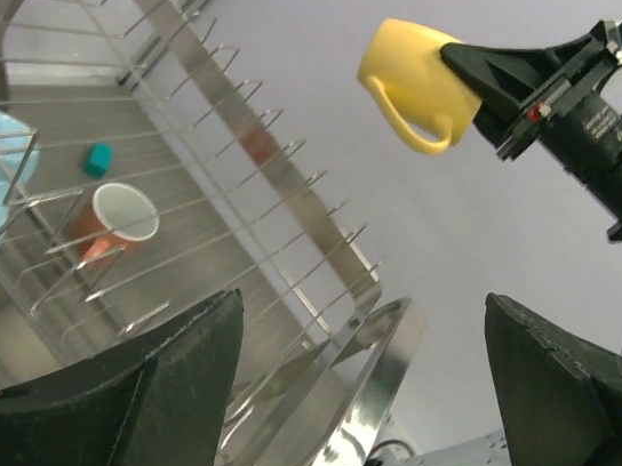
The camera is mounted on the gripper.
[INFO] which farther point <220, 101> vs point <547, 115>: point <220, 101>
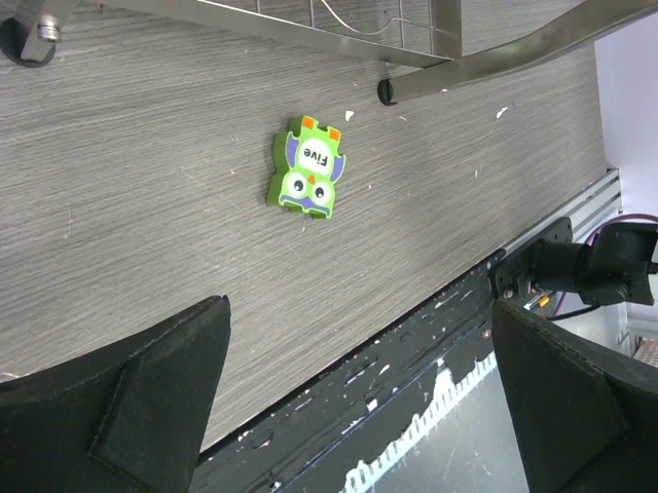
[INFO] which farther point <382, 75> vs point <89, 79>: point <382, 75>
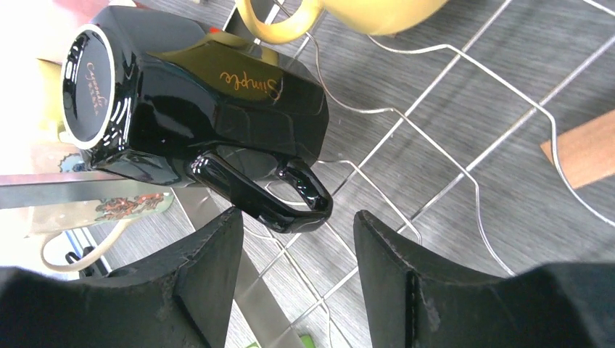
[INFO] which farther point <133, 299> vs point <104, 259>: point <104, 259>
